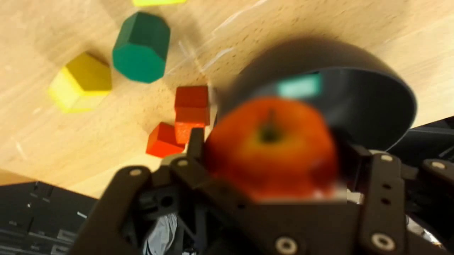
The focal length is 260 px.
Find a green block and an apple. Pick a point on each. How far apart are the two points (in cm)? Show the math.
Green block: at (140, 48), depth ≈ 18.5 cm
Apple: at (270, 151), depth ≈ 12.8 cm
Difference across the image ≈ 10.7 cm
Depth difference = 18.5 − 12.8 = 5.7 cm
Straight-line distance = √(difference across the image² + depth difference²) = √(10.7² + 5.7²) = 12.1 cm
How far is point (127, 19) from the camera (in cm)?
20.4
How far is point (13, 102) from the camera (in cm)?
27.9
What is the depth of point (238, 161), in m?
0.13
